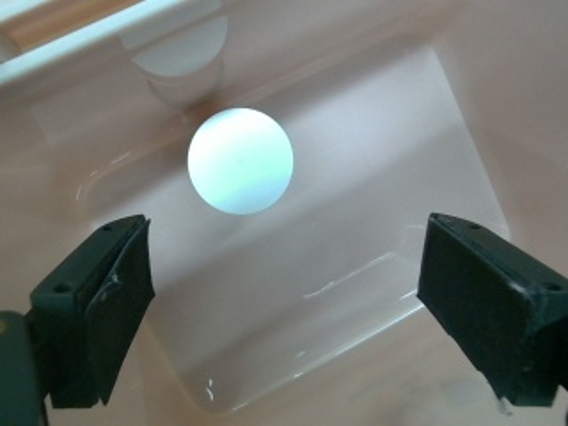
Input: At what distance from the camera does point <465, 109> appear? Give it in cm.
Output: 22.2
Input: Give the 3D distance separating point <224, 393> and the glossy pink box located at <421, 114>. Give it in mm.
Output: 188
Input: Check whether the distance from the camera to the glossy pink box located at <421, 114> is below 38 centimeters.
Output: yes
